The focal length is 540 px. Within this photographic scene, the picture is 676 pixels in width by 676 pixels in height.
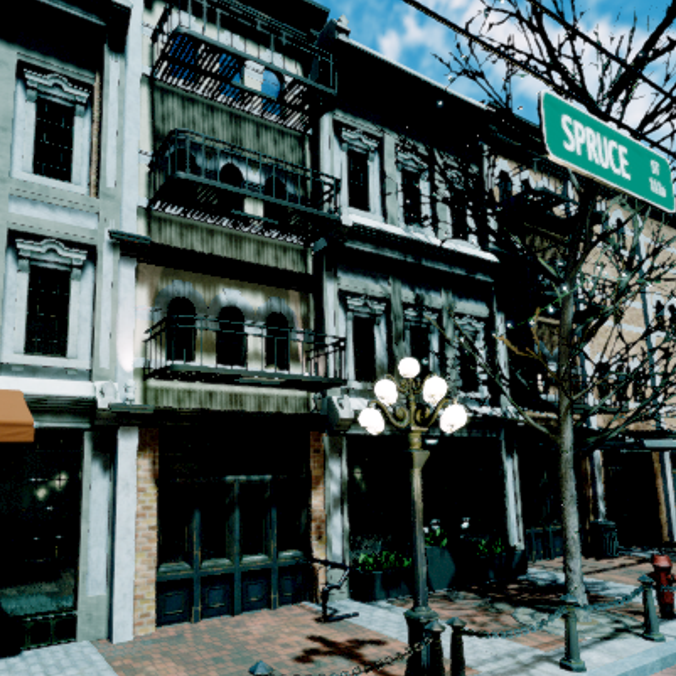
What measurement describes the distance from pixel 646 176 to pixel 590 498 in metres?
13.2

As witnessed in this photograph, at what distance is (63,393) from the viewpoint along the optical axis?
7319mm

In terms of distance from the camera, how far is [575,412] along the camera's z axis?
14640mm

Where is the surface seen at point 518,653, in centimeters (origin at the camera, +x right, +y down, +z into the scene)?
(233, 415, 708)

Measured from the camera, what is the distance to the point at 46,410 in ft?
23.9

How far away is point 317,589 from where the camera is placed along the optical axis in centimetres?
940

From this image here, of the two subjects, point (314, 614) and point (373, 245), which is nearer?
point (314, 614)

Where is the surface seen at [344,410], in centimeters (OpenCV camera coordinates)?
(8, 138, 1006)

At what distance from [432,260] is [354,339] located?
2806mm

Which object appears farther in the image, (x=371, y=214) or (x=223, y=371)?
(x=371, y=214)

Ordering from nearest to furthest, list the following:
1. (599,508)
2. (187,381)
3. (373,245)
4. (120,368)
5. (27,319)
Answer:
(27,319) → (120,368) → (187,381) → (373,245) → (599,508)

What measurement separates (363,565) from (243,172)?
776cm

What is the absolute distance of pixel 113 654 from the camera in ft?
21.5

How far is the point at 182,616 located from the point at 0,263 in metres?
6.05

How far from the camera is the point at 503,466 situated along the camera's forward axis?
1291cm

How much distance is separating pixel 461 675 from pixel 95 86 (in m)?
10.2

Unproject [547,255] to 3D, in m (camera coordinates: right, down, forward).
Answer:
(5.82, -2.26, 16.53)

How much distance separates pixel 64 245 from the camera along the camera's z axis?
8.20 meters

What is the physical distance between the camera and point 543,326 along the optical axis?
15767mm

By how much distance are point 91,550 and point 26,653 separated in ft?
4.97

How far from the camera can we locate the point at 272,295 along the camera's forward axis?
1051 centimetres

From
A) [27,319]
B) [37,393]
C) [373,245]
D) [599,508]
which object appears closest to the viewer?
[37,393]

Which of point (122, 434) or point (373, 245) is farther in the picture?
point (373, 245)
